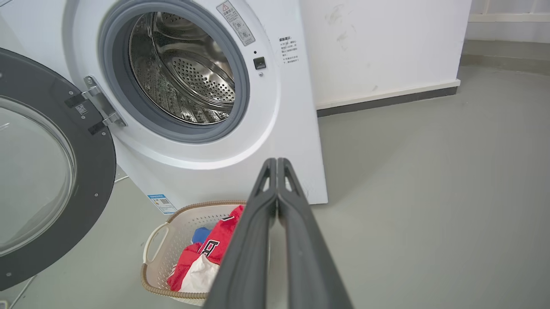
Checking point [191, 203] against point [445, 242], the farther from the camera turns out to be point [191, 203].
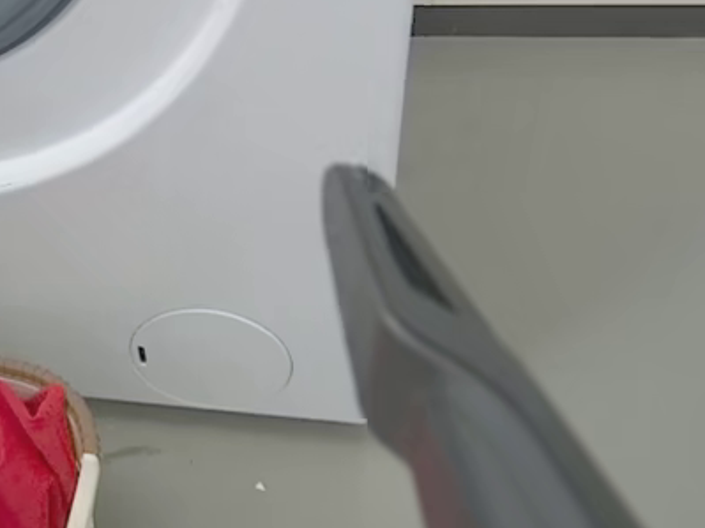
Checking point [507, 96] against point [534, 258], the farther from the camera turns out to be point [507, 96].
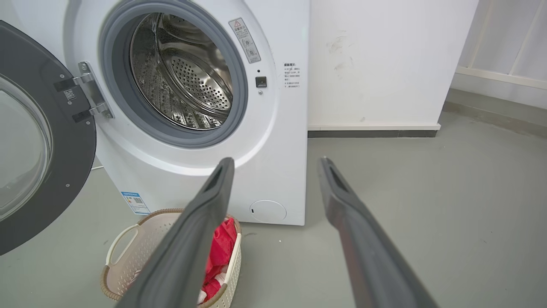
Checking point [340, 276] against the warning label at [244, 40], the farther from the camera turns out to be point [340, 276].
